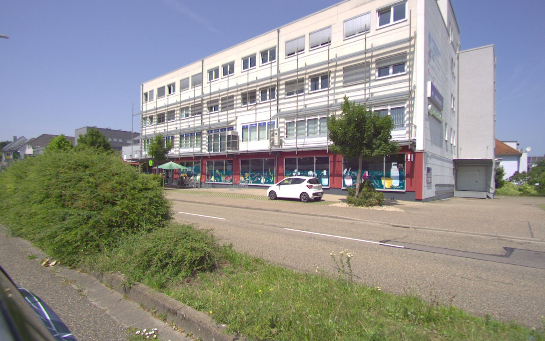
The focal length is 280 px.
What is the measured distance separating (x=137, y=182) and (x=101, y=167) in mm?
764

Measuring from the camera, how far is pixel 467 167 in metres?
28.9

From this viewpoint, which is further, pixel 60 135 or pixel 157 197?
pixel 60 135

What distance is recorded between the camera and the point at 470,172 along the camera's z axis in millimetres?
28757

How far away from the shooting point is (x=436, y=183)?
823 inches

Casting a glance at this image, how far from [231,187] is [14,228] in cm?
2214

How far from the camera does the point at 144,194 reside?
219 inches

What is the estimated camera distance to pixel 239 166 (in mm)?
27884

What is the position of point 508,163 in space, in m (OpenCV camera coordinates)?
(40.84, -0.98, 48.20)

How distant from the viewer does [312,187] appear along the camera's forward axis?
1654 cm

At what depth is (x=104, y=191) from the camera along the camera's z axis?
5159 millimetres

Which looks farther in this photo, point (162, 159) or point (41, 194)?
point (162, 159)

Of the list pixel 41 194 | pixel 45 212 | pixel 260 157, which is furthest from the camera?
pixel 260 157

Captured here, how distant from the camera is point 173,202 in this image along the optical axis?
5914 millimetres

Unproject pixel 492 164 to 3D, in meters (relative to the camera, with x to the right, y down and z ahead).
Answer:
(21.68, -0.42, 27.37)

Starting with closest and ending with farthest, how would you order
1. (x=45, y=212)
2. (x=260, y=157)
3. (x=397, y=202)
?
1. (x=45, y=212)
2. (x=397, y=202)
3. (x=260, y=157)

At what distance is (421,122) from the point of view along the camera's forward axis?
17.6 meters

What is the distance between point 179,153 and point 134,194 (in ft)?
101

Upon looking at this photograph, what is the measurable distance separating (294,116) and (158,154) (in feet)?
45.2

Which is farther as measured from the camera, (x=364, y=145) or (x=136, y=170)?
(x=364, y=145)

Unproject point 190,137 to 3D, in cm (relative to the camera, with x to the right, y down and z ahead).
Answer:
(-927, -372, 3350)

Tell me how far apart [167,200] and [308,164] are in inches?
1174

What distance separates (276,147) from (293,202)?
28.9 feet
